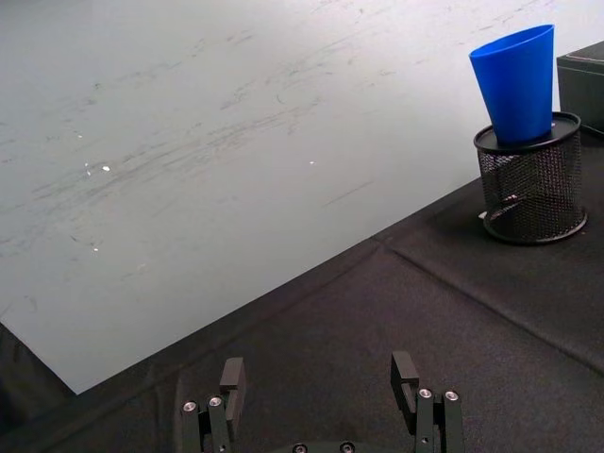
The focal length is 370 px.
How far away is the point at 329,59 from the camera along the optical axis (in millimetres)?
653

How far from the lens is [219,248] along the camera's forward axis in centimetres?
70.4

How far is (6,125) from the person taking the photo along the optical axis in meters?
0.55

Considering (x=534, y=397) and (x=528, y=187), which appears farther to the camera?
(x=528, y=187)

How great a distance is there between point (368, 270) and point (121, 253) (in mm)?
461

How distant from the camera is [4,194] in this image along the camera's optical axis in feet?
1.88

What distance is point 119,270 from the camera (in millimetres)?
660

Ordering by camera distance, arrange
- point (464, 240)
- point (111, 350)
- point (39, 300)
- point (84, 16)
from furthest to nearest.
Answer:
point (111, 350) → point (39, 300) → point (84, 16) → point (464, 240)

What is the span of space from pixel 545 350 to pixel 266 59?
1.853 ft

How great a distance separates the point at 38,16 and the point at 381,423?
656mm

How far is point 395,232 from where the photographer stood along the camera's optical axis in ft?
1.50

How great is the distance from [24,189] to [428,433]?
669mm

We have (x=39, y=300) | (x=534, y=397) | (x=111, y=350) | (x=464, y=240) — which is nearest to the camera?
(x=534, y=397)

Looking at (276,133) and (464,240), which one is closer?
(464,240)

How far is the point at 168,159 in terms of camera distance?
2.056ft

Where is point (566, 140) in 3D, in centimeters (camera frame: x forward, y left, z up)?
(30.6, -21.8, 6.7)

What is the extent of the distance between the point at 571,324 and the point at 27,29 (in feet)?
2.35

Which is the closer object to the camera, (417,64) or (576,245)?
(576,245)

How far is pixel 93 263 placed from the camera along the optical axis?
644mm

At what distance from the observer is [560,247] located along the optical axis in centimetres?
33.0

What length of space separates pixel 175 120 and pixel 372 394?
0.52 metres

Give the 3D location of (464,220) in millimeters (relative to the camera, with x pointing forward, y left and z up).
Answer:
(424, -184, 1)

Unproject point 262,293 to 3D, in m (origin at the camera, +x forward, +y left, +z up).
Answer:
(0.760, 0.083, -0.147)
